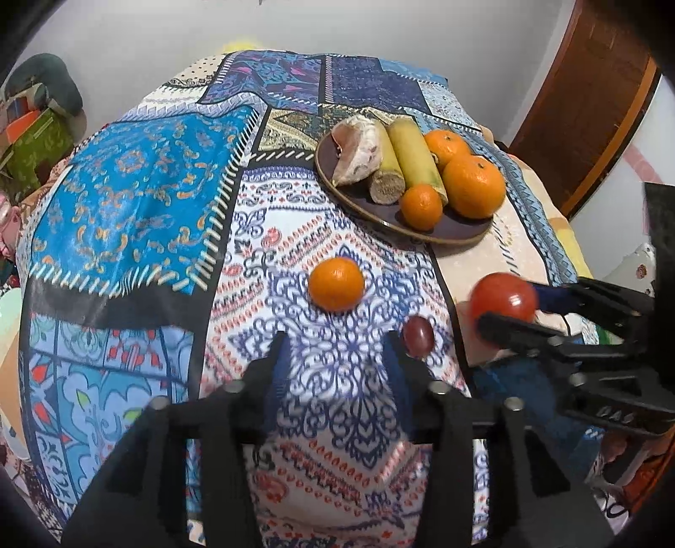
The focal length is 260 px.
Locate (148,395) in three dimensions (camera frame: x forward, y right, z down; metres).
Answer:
(0.109, -0.111, 0.073)

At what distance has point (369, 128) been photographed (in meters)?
0.20

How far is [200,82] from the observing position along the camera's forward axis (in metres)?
0.30

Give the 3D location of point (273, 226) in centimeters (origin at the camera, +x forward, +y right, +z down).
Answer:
(19.3, -4.9, -3.4)

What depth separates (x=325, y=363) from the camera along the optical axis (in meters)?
0.14

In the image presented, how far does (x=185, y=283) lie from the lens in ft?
0.47

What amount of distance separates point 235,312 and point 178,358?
0.162ft

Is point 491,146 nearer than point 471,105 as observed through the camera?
Yes

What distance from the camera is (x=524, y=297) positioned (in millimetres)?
120

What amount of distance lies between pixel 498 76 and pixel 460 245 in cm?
196.0

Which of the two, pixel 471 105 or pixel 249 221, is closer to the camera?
pixel 249 221

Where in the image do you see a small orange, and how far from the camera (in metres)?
(336, 283), 0.147 metres

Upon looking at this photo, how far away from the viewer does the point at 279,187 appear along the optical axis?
0.21 metres

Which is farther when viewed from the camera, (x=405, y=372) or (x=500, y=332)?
(x=500, y=332)

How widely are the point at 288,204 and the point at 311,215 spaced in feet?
0.07

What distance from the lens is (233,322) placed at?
147mm

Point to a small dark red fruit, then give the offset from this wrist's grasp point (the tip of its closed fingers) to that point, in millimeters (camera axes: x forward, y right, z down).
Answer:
(418, 332), offset (21, 50, 3)

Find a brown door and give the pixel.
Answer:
[591,97]

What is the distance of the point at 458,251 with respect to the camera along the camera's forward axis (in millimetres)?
214

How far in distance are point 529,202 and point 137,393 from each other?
0.49m
